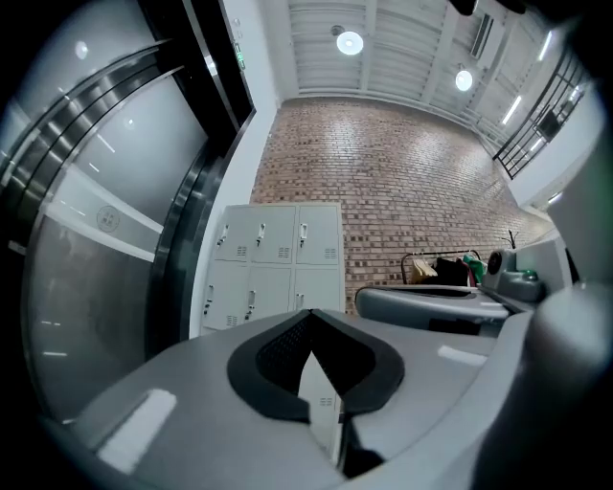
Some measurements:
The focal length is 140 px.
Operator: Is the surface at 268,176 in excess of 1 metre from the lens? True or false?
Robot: True.
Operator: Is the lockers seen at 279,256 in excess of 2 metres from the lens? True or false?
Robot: False.
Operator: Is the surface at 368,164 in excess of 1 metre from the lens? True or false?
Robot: True.
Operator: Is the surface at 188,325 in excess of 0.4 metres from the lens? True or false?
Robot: True.
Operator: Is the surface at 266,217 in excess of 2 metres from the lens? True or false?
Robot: False.
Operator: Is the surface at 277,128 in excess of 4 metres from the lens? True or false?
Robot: False.
